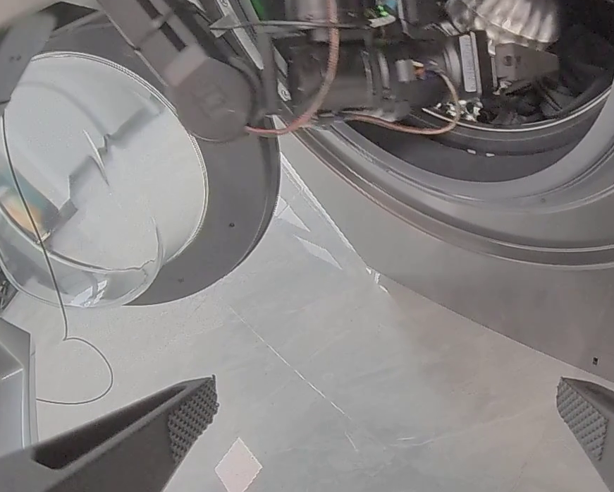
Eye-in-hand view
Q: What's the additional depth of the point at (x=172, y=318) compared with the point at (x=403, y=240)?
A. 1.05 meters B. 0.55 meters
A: B.
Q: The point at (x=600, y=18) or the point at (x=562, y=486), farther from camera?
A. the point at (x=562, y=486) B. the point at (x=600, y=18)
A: A.
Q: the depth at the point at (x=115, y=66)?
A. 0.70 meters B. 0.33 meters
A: B.
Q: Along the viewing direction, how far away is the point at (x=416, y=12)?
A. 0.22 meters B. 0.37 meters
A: A.
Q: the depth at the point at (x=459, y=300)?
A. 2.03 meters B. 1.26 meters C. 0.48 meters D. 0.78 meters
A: C.
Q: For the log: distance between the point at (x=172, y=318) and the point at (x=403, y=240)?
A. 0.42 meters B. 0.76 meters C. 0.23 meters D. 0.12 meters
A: B.
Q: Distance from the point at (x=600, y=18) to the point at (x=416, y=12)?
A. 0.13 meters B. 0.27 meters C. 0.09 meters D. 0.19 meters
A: B.
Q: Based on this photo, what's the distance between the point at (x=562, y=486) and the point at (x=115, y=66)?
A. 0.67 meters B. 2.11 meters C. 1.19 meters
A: A.
